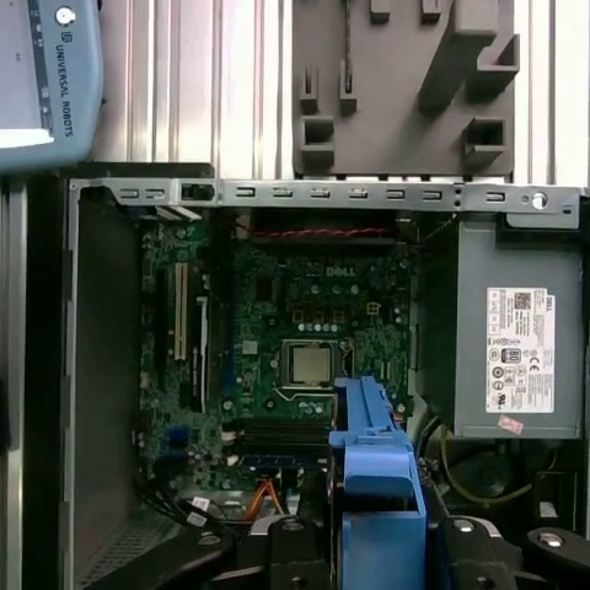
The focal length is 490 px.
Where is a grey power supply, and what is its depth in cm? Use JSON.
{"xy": [518, 338], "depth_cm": 30.2}
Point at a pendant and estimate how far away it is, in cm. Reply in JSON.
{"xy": [20, 74], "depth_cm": 42.0}
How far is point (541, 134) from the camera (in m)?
0.457
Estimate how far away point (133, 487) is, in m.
0.427
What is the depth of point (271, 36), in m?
0.455
